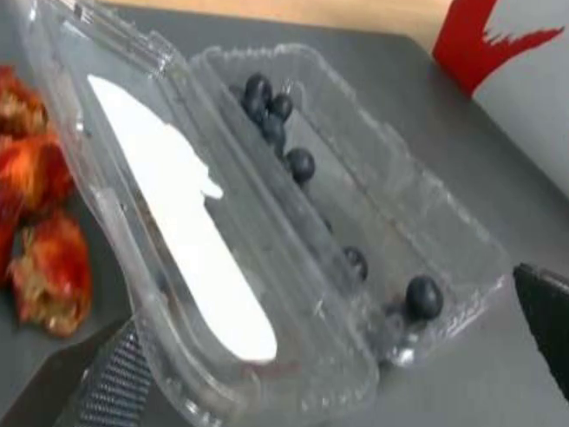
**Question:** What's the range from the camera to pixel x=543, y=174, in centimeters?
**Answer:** The camera is 37.9cm from pixel x=543, y=174.

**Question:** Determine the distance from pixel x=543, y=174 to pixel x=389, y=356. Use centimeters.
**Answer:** Just about 28.4cm.

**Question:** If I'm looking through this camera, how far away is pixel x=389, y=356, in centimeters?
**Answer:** It's about 18.2cm away.

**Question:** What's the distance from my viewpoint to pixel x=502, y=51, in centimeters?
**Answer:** Roughly 40.5cm from the viewpoint.

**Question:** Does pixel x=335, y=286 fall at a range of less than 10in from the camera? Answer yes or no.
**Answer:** Yes

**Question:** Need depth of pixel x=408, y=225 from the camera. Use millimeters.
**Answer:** Somewhere near 257mm.

